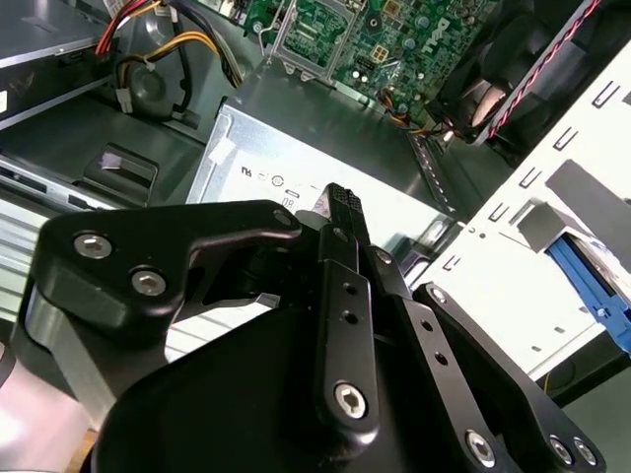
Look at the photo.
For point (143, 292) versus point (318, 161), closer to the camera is point (143, 292).
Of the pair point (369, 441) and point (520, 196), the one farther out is point (520, 196).
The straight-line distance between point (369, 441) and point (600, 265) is 35.1 cm.
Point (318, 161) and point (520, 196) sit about 10.2 cm from each other.
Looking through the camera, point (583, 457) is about 7.8 cm away.
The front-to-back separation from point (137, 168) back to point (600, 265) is 11.0 cm.
